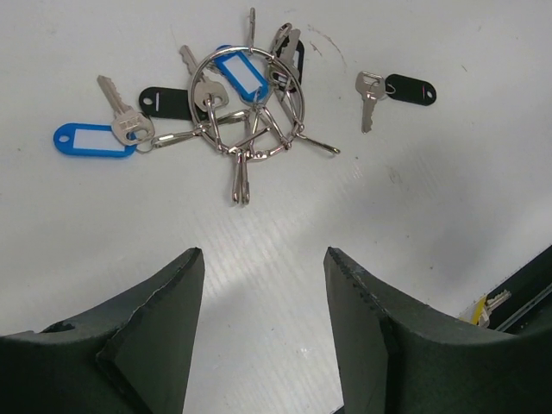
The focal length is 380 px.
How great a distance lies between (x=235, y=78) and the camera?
10.51 inches

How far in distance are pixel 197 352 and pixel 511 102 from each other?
33.9 cm

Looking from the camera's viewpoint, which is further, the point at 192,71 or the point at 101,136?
the point at 192,71

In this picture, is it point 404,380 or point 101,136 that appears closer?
point 404,380

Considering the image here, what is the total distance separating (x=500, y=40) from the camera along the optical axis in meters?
0.353

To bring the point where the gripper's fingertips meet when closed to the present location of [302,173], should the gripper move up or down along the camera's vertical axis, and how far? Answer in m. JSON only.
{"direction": "up", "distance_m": 0.044}

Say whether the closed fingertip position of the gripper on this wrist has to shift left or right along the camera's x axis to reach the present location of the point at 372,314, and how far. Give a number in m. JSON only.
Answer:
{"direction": "right", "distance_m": 0.025}

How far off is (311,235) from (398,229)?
0.069m

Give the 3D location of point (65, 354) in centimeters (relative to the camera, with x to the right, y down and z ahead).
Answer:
(-2.8, 1.9, 4.8)

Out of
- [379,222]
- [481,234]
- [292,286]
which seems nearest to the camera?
[292,286]

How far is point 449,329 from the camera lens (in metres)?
0.071

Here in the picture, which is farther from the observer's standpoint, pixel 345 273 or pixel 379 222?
pixel 379 222

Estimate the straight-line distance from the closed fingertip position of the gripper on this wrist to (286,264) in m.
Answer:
0.104

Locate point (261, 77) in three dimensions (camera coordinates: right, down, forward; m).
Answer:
(-0.010, -0.094, 0.273)

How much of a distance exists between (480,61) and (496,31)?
0.141 ft

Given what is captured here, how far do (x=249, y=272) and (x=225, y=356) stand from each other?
0.053 m

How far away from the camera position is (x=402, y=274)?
272 millimetres

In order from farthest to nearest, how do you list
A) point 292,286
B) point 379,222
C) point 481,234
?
1. point 481,234
2. point 379,222
3. point 292,286

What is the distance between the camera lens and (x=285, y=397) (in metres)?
0.232

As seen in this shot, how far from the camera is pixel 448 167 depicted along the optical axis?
0.304m

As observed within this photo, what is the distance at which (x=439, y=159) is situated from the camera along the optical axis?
0.303 m

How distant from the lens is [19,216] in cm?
21.4

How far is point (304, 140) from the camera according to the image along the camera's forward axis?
10.70 inches

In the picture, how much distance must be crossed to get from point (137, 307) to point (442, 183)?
0.273 m

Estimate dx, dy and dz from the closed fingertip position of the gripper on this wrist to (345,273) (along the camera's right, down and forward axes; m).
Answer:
(0.025, 0.000, -0.035)

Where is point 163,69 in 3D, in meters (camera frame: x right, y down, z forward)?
(-0.078, -0.095, 0.257)

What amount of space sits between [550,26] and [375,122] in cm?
24.2
